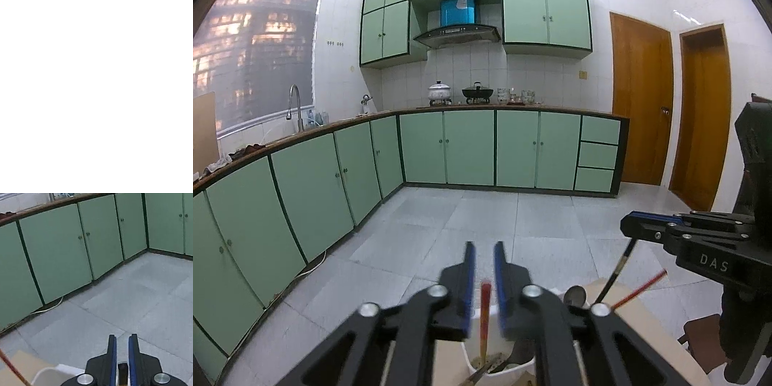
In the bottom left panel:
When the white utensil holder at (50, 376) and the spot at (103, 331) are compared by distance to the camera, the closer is the white utensil holder at (50, 376).
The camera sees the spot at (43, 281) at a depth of 1.48 m.
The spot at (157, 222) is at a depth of 1.98 m.
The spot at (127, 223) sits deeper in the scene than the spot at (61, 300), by 0.26 m.
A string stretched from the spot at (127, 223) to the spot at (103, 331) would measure 1.17 m.
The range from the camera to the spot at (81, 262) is 1.64 m.
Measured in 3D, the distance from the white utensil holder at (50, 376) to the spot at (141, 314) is 1.13 m.
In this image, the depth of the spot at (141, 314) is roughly 1.32 m.
